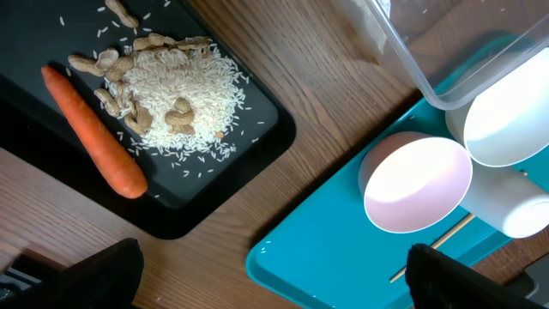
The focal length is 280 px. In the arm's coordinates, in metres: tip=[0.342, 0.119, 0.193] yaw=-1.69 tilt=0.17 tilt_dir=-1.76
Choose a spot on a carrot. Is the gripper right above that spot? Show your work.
Carrot: pixel (93, 130)
Spot straight below the gripper: (242, 99)
Error right in the picture ≈ -0.133 m
Error up in the picture ≈ -0.019 m
Picture right, in the arm's axes = (cos(yaw), sin(yaw)) = (cos(-1.69), sin(-1.69)) = (-0.119, -0.993)
Picture up, in the arm's axes = (-sin(yaw), cos(yaw)) = (0.993, -0.119)
Move = error right · picture right + error up · picture up = -0.133 · (-0.119, -0.993) + (-0.019) · (0.993, -0.119) = (-0.003, 0.134) m
New position = tip + move = (0.342, 0.119) + (-0.003, 0.134) = (0.339, 0.253) m
Length of the move = √((-0.003)² + 0.134²) = 0.134 m
Lined up (within 0.02 m)? 0.134 ≥ 0.02, so no
